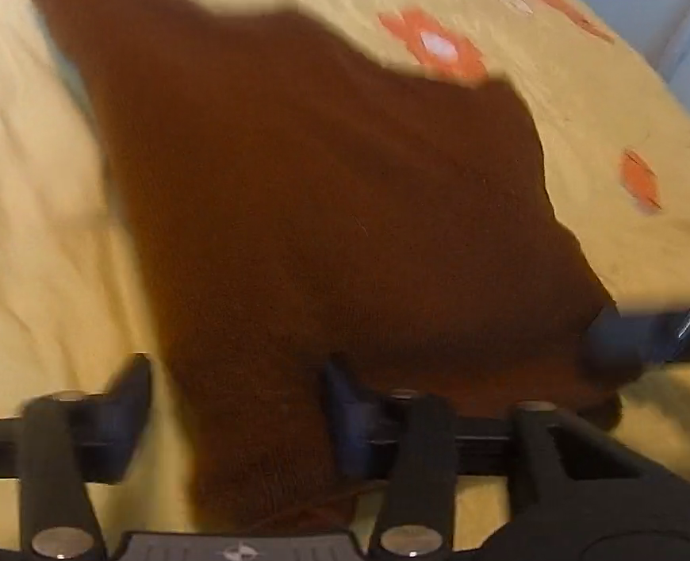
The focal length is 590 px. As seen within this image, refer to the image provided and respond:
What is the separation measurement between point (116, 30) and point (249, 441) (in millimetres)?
202

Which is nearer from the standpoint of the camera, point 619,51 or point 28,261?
point 28,261

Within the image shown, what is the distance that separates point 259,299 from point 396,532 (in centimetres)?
12.6

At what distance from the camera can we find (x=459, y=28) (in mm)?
484

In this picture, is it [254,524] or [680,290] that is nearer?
[254,524]

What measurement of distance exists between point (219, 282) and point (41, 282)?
0.058 meters

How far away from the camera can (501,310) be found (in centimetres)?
22.9

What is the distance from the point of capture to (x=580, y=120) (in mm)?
469

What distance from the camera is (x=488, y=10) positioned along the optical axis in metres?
0.556

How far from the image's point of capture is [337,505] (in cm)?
15.6

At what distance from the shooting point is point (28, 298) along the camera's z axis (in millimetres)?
168

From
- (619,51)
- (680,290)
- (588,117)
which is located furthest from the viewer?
(619,51)

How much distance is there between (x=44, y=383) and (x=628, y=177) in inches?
17.43

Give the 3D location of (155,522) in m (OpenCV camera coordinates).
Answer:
(-0.047, 0.065, 0.143)

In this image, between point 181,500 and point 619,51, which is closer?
point 181,500

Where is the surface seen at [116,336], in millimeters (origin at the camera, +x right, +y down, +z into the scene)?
(-70, 18, 176)

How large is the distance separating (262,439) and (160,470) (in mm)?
29

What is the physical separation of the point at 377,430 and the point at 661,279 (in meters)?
0.335

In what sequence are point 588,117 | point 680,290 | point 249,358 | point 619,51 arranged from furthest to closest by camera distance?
point 619,51 > point 588,117 > point 680,290 > point 249,358

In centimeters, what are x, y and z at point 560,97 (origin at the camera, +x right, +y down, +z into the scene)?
(19.3, -15.3, 48.2)

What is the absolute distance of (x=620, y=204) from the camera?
1.317ft

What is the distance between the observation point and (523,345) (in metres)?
0.226

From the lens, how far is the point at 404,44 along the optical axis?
0.409 metres
